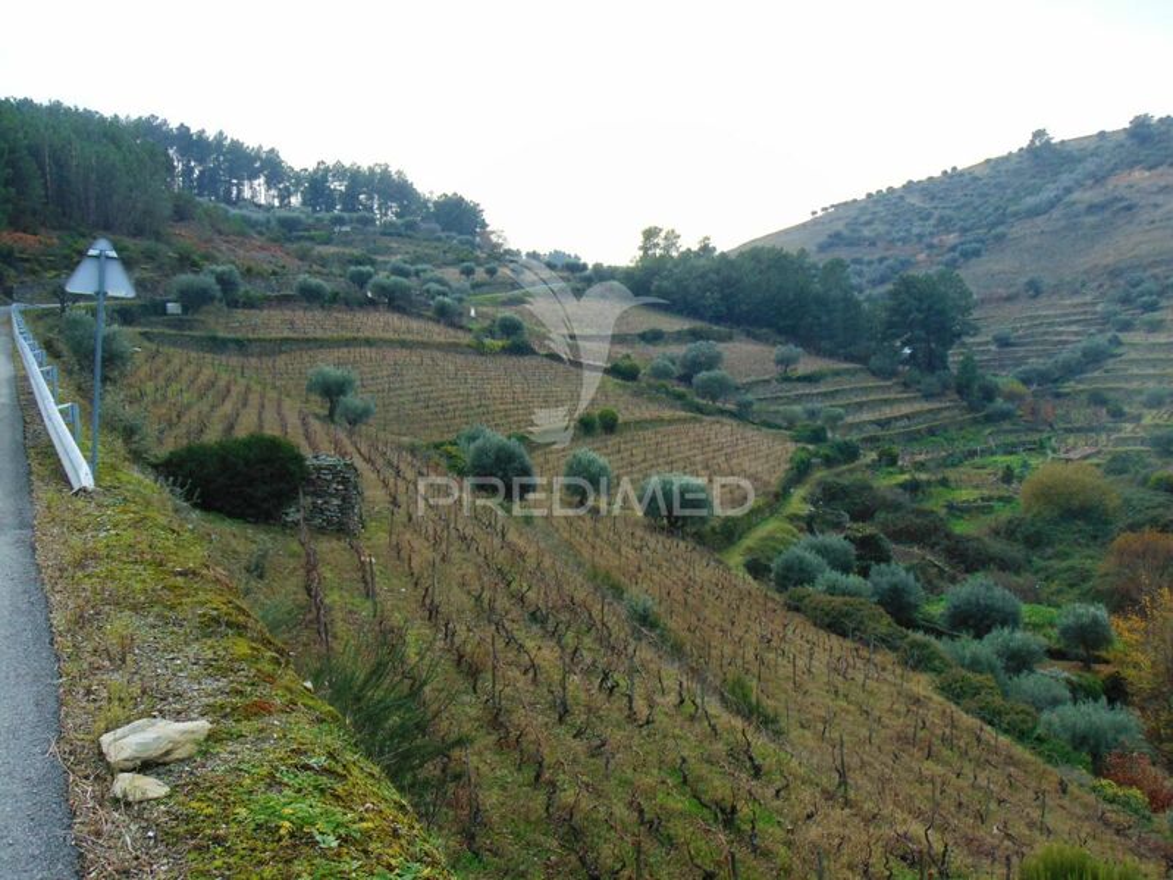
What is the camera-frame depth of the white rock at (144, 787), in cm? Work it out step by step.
Edges: (110, 788), (170, 788)
Actual size across the line of sight ≈ 26.4 cm
Size in the image = 170 − 110 = 60 px
Focal length ≈ 750 px
Depth = focal length × actual size / size in the image = 750 × 26.4 / 60 = 330.0 cm
